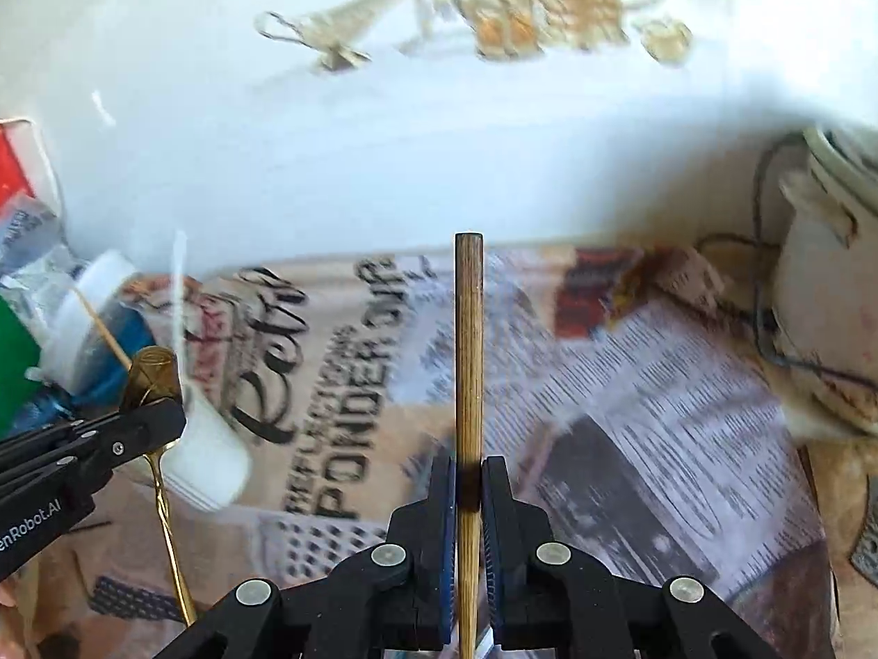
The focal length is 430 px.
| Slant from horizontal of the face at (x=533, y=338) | 0° |
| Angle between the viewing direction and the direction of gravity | 46° |
